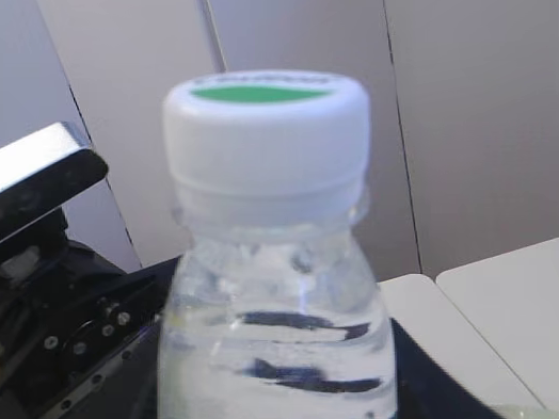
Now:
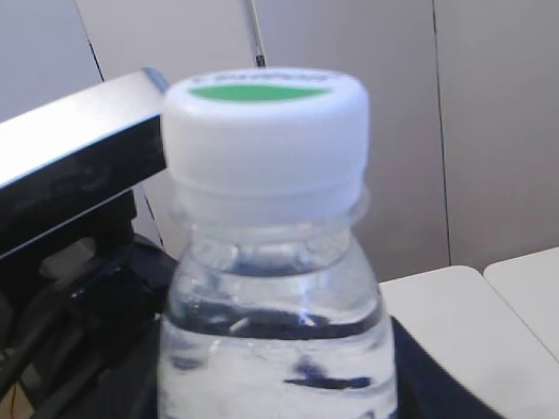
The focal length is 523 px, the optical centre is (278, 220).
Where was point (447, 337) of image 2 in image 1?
hidden
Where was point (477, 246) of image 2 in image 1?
[445, 259]
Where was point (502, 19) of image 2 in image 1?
[454, 44]
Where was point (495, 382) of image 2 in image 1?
hidden
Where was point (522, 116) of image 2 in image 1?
[478, 134]
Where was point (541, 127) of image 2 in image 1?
[496, 143]
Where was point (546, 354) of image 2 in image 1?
[488, 350]
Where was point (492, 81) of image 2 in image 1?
[448, 102]
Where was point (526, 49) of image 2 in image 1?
[477, 71]
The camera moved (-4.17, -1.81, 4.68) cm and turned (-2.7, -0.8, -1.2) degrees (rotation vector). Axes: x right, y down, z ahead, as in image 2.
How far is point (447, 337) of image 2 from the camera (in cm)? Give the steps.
In image 1: hidden, so can't triangulate
Depth ≈ 64.3 cm
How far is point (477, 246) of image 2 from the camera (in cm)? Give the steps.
In image 1: (445, 259)
Lens distortion: small
Corrected for the turn = (445, 259) rotated by (2.7, 0.8, 1.2) degrees = (452, 238)
Parallax in x = 452 - 477 = -25 px
Pixels from centre = 452 - 278 = 174 px
Depth = (focal length · move right - pixels from centre · move ahead) / parallax = (523 · (-4.17) - 174 · 4.68) / (-25) = (-2180.91 - 814.32) / (-25) = -2995.23 / (-25) = 119.8 cm
